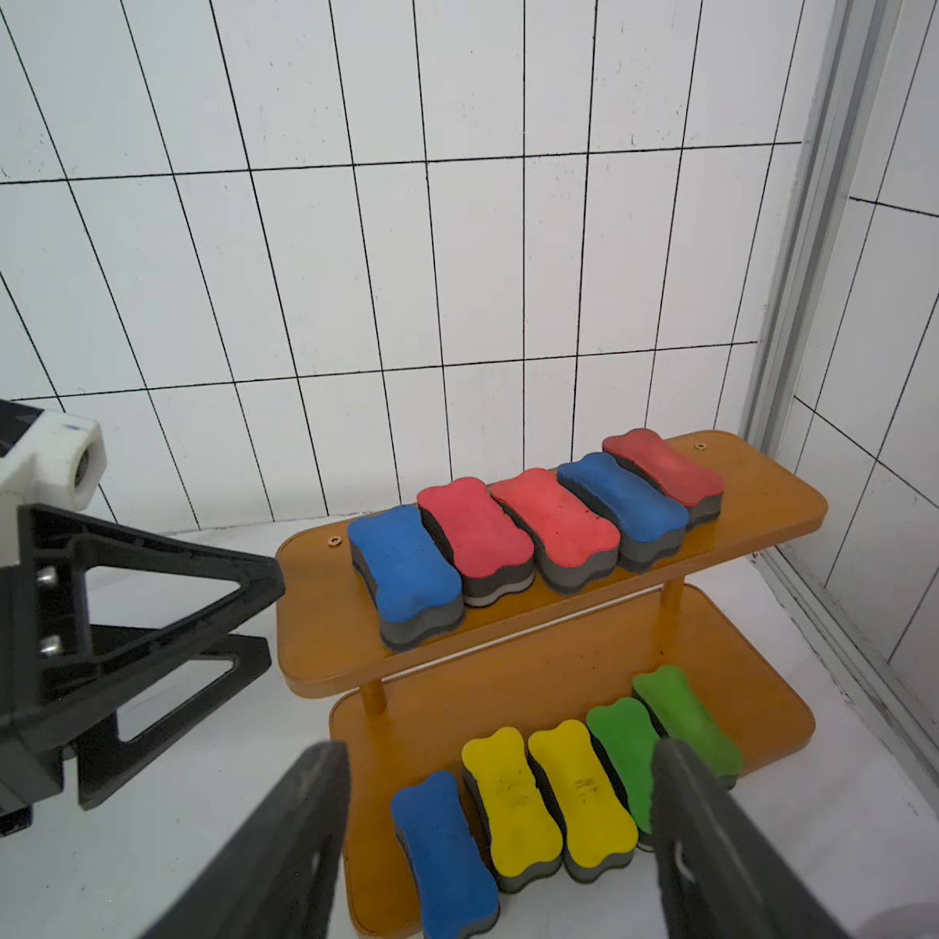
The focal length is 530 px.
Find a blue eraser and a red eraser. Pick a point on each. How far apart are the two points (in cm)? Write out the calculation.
Blue eraser: pixel (458, 888), depth ≈ 25.7 cm
Red eraser: pixel (692, 483), depth ≈ 28.5 cm
Gap across the image ≈ 22.2 cm
Depth gap = 28.5 − 25.7 = 2.8 cm
Straight-line distance = √(gap across the image² + depth gap²) = √(22.2² + 2.8²) = 22.4 cm
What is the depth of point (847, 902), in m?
0.27
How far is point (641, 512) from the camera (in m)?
0.26
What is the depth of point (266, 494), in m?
0.55
